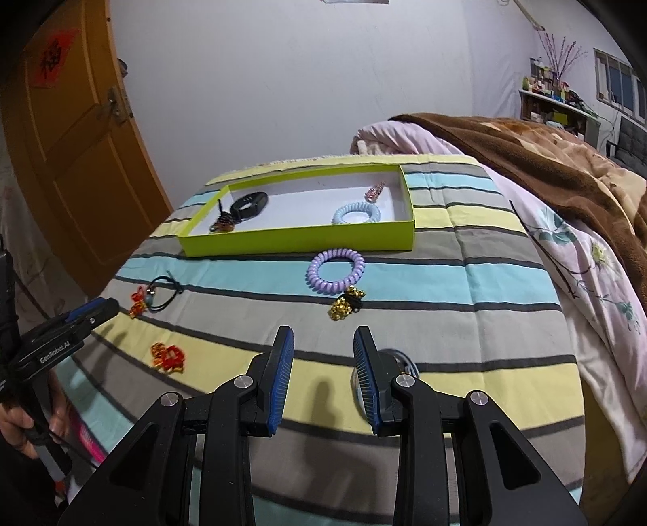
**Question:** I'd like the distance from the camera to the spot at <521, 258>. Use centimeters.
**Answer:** That's 18.7cm.

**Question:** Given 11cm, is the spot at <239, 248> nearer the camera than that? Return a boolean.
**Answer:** false

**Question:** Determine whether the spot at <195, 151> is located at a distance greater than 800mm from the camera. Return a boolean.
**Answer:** true

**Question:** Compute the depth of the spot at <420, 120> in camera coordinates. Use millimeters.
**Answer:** Roughly 574mm from the viewpoint.

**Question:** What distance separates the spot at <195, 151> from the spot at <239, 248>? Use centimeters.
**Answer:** Estimated: 119.9cm.

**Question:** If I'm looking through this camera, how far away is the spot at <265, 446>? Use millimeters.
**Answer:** About 124mm.

